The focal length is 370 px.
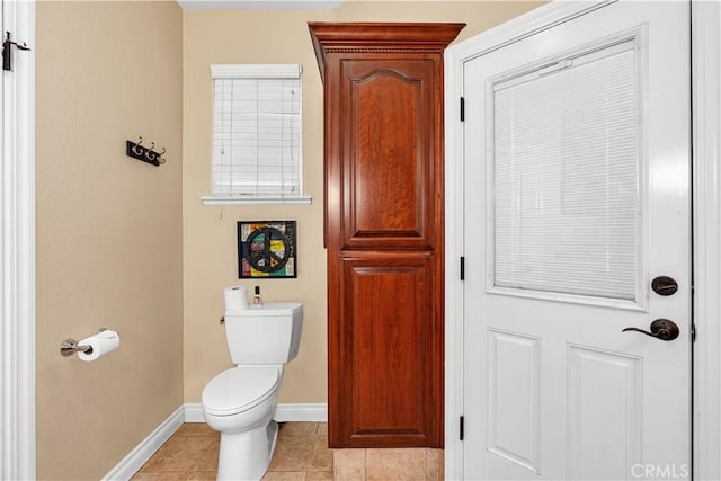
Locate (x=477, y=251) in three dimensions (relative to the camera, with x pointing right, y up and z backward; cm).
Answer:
(49, -5, -156)

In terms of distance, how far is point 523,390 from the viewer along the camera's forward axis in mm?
1447

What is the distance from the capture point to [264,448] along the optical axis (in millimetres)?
1875

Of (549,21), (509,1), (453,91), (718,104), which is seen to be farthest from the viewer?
(509,1)

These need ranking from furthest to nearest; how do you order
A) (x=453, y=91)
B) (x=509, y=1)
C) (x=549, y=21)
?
1. (x=509, y=1)
2. (x=453, y=91)
3. (x=549, y=21)

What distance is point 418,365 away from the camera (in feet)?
5.39

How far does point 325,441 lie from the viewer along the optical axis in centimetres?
218

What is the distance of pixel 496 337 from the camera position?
1522 millimetres

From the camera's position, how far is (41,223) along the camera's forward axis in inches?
53.2

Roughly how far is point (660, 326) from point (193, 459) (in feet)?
7.32

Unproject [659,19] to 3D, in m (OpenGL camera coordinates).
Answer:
(0.93, 0.69, -1.15)

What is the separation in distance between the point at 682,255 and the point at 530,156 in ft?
1.91

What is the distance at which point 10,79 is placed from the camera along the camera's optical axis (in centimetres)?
122

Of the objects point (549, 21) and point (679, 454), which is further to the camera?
point (549, 21)

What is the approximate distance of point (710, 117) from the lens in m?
1.07

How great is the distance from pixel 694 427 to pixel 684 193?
0.71 meters

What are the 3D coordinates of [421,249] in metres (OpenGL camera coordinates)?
(0.27, -0.04, -1.64)

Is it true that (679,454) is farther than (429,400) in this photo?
No

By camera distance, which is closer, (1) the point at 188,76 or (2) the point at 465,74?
(2) the point at 465,74

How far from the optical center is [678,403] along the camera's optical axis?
114 centimetres

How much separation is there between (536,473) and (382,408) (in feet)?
2.11

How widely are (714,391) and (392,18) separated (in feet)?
7.54

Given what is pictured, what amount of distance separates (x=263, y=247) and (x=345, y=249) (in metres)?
0.93
